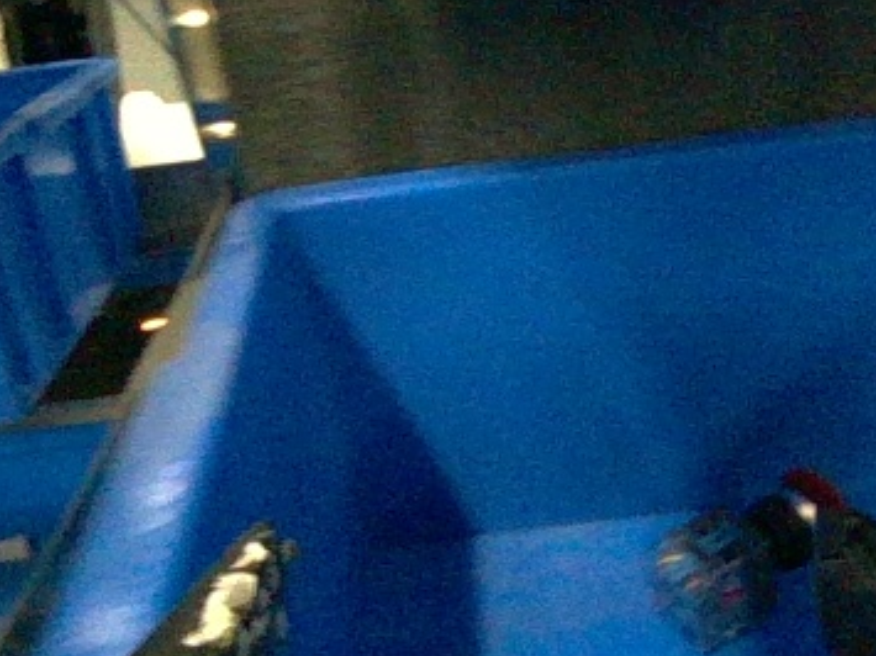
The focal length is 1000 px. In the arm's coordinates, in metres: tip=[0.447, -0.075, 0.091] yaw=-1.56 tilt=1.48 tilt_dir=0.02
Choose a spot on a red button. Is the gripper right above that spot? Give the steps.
Red button: at (743, 565)
Going straight down, the gripper lands: below the picture
Gap right in the picture ≈ 0.074 m
Gap up in the picture ≈ 0.174 m
Picture right, in the arm's axes = (cos(yaw), sin(yaw)) = (cos(-1.56), sin(-1.56)) = (0.011, -1.000)
Picture up, in the arm's axes = (-sin(yaw), cos(yaw)) = (1.000, 0.011)
Move = gap right × picture right + gap up × picture up = 0.074 × (0.011, -1.000) + 0.174 × (1.000, 0.011) = (0.175, -0.072) m
New position = tip + move = (0.447, -0.075) + (0.175, -0.072) = (0.622, -0.147) m
Distance to move = √(0.175² + (-0.072)²) = 0.189 m
Lined up (within 0.02 m)? 0.189 ≥ 0.02, so no
